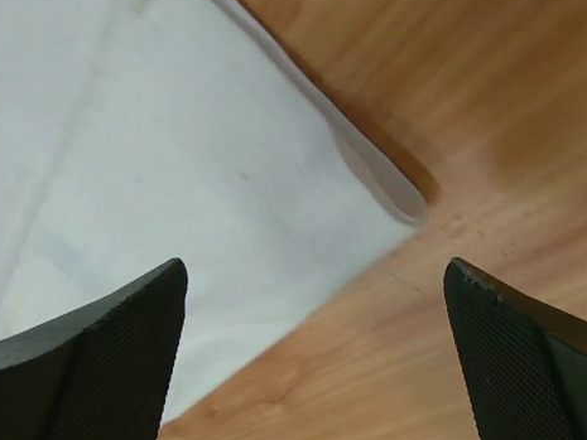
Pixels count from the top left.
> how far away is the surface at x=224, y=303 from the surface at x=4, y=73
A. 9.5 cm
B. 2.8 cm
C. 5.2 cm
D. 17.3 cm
D.
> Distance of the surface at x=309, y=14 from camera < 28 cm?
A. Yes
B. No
A.
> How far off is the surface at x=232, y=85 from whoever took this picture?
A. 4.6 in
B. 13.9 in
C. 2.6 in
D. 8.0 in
D.
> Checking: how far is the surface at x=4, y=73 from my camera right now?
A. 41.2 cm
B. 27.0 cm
B.
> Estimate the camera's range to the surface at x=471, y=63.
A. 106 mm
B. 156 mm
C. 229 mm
B.
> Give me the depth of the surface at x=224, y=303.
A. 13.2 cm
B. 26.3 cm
B.
